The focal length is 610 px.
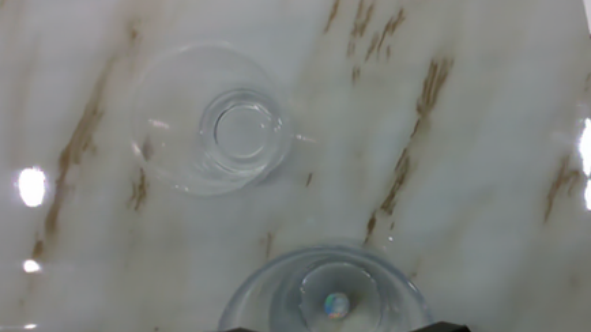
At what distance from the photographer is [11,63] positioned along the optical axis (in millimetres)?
399

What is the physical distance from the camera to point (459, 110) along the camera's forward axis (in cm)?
36.6

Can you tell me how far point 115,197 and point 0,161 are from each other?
0.074m

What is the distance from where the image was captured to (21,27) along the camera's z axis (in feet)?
1.308

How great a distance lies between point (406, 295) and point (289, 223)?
83 mm

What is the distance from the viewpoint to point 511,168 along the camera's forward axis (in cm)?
36.1

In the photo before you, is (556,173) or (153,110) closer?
(556,173)

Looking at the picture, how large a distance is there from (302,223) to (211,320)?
0.080m

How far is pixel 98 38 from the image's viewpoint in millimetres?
393

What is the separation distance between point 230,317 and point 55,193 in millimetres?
132

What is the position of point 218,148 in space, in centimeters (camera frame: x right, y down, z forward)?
(-4.7, -1.0, 38.2)

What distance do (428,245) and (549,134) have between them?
99mm

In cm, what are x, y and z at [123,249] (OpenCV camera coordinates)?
(-10.5, 5.1, 38.9)

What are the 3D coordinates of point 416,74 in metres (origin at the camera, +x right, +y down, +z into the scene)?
(0.073, -0.056, 0.369)

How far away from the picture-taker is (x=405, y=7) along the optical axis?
0.370m

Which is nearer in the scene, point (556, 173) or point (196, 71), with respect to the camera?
point (556, 173)

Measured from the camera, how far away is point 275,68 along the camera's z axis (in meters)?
0.379

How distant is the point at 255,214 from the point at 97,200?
0.097 m

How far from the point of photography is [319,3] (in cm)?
37.7

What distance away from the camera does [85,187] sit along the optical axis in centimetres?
39.3

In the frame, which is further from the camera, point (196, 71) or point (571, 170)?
point (196, 71)
